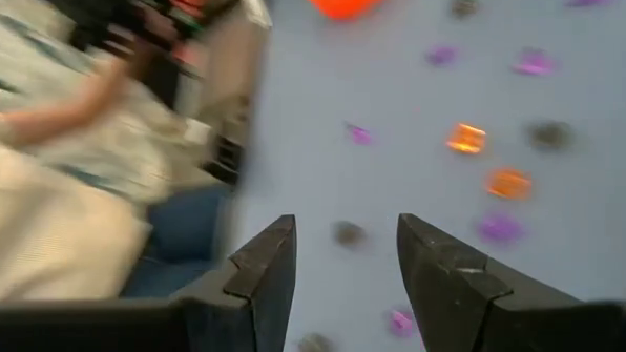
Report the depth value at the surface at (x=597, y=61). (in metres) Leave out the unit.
0.253
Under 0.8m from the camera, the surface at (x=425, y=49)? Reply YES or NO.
YES.
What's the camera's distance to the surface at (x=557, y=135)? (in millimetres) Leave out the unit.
246
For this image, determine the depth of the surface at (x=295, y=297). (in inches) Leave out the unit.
11.9
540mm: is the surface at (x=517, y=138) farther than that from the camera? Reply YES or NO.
NO.
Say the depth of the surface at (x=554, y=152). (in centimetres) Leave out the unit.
24.2
